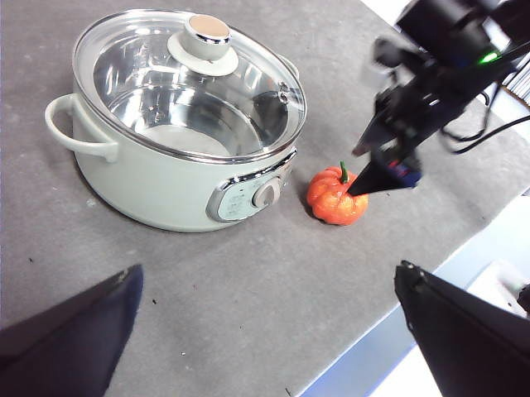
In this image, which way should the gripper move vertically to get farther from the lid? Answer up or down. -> down
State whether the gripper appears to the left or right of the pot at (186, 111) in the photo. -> right
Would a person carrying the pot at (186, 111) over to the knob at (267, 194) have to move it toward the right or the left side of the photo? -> right
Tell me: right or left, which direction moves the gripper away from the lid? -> right
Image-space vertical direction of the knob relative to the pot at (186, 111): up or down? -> down
